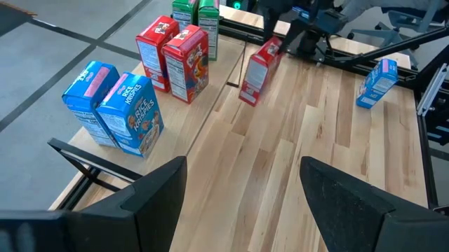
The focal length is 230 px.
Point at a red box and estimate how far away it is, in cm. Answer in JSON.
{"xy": [184, 51], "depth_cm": 35.3}
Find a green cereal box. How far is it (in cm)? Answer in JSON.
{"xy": [208, 22], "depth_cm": 43.4}
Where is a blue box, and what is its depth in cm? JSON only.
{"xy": [381, 79], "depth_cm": 58.3}
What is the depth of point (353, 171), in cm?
55.6
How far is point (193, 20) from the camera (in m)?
0.455
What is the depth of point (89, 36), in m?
2.039
